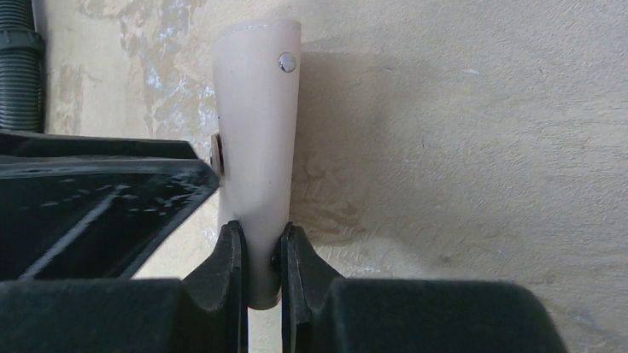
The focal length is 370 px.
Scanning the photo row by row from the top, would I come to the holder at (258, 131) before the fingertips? yes
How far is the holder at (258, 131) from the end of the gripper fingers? about 3.8 cm
